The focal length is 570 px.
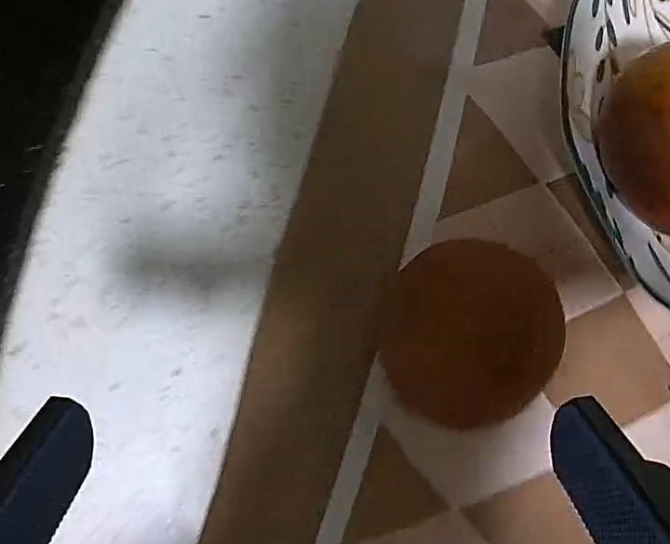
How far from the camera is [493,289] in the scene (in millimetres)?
146

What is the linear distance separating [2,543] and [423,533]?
0.150m

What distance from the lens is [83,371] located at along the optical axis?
0.186 metres

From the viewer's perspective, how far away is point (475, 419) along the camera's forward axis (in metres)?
0.142

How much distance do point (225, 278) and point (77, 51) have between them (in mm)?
105

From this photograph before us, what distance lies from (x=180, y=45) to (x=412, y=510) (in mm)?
188

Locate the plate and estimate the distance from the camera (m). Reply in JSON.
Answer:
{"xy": [581, 51], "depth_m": 0.173}

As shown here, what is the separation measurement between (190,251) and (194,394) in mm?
49

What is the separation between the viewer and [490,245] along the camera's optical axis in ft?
0.509

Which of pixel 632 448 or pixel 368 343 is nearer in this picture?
pixel 632 448

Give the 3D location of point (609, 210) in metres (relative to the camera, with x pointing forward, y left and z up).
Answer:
(0.165, -0.087, 0.018)

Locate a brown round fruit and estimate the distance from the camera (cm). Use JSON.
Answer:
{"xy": [471, 335], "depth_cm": 14.1}

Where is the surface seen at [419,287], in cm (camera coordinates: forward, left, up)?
(15.1, -2.2, -0.4)

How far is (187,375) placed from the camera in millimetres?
187

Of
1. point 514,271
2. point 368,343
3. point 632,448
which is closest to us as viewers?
point 632,448

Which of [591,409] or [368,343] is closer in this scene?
[591,409]

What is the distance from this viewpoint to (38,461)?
0.083 metres

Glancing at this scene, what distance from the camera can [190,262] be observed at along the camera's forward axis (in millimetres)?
190

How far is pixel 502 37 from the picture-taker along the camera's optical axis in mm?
197
